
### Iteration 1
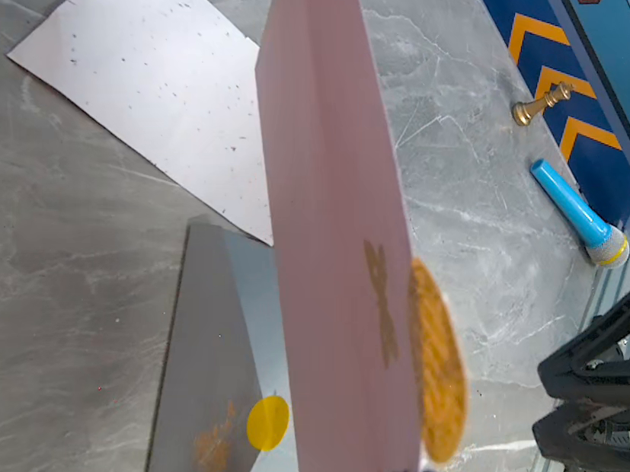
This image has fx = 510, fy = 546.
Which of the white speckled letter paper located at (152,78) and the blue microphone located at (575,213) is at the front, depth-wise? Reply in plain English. That's the white speckled letter paper.
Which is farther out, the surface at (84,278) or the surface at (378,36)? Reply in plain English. It would be the surface at (378,36).
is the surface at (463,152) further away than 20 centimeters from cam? yes

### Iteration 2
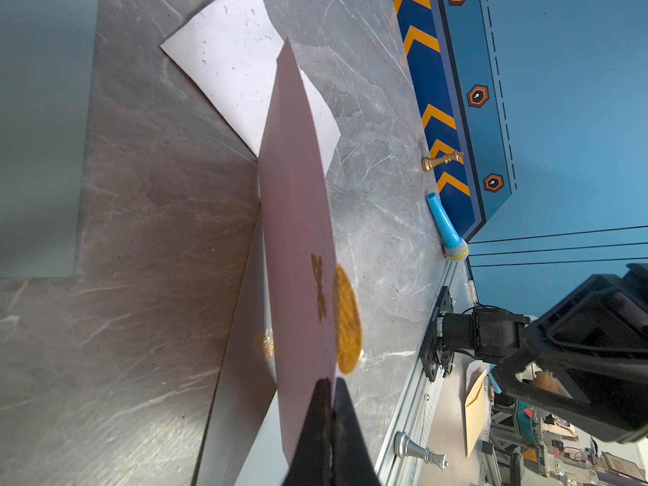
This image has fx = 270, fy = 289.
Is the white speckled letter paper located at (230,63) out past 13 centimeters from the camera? yes
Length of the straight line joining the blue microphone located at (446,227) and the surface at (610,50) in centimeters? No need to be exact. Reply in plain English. My estimate is 40 centimeters.
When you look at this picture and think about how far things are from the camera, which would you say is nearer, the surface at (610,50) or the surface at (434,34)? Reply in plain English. That's the surface at (610,50).
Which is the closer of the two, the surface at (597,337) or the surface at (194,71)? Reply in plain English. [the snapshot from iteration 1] the surface at (597,337)
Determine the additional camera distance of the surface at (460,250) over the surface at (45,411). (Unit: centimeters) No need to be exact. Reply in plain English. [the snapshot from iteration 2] The gap is 47 centimeters.

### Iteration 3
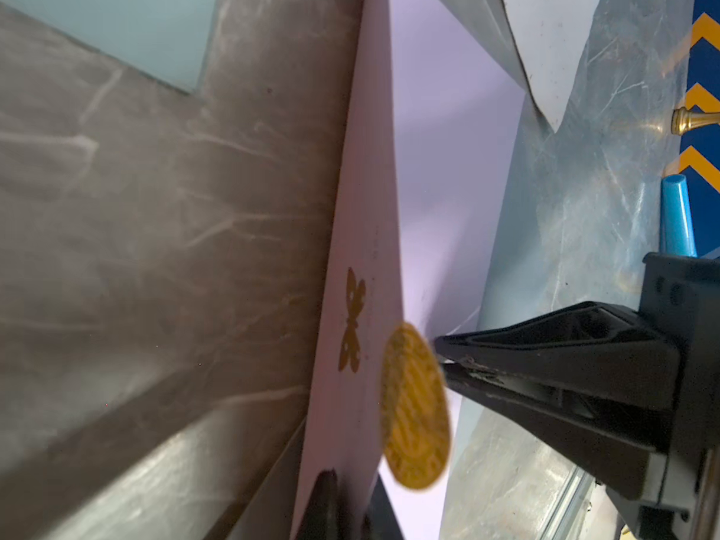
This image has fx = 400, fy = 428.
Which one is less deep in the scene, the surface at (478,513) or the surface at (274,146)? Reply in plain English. The surface at (274,146) is closer to the camera.

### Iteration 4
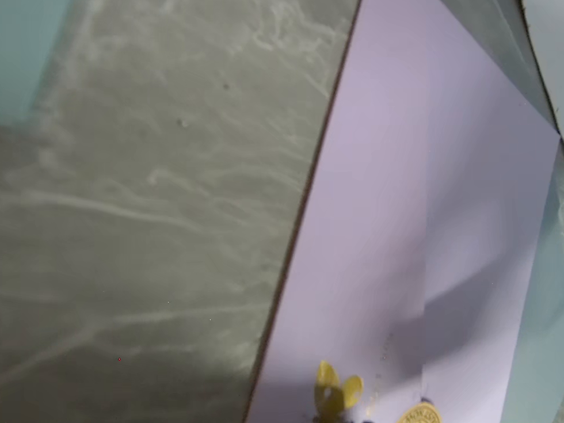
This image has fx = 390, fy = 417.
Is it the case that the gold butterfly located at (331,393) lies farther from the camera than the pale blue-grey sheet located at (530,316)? no
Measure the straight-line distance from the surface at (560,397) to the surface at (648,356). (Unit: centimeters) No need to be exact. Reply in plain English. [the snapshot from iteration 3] roughly 3 centimeters
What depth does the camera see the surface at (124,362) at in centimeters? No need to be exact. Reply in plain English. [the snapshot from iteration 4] About 7 centimeters.
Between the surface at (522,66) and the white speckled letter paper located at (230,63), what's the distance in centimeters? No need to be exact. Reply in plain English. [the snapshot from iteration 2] Looks like 61 centimeters.
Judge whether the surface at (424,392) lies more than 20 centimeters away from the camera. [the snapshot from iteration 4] no
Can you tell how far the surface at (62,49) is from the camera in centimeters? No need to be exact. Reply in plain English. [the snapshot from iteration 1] About 31 centimeters.
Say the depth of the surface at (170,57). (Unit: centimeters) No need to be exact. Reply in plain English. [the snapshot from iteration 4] About 7 centimeters from the camera.
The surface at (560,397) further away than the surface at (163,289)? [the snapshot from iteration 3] yes
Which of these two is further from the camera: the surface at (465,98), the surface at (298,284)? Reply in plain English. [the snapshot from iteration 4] The surface at (465,98) is deeper.
